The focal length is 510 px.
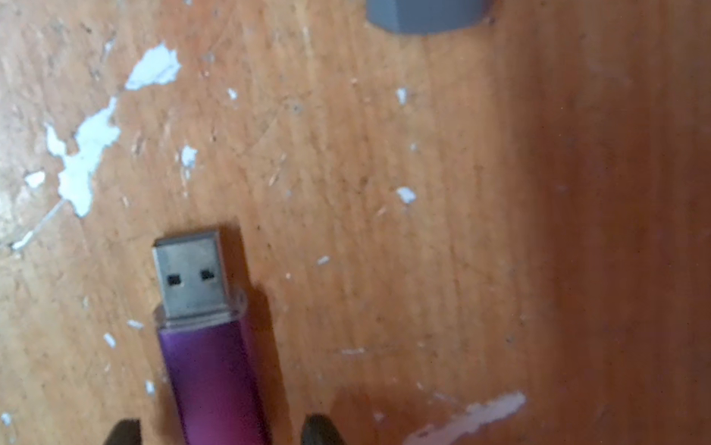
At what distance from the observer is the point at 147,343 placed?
0.327 ft

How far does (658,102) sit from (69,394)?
0.124 meters

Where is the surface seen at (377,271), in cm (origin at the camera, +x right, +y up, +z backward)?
(0.3, -0.8, -10.5)

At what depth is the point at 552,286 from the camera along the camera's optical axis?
4.54 inches

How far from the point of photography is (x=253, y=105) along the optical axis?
88 mm

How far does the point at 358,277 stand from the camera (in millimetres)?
105

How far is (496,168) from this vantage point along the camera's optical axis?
10.3 cm

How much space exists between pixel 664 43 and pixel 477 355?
0.063 meters

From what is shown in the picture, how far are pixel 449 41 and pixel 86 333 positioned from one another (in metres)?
0.086

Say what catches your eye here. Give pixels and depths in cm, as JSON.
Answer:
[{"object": "purple usb drive", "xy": [213, 383], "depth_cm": 9.7}]

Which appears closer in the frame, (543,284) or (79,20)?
(79,20)

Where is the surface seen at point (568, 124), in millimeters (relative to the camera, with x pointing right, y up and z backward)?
(36, 17, -103)

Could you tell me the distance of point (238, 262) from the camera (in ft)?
0.321

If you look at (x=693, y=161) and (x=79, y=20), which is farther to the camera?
(x=693, y=161)

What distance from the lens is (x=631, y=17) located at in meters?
0.099

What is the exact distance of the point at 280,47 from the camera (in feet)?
0.281

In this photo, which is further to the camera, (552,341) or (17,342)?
(552,341)

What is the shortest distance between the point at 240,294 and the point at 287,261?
11mm
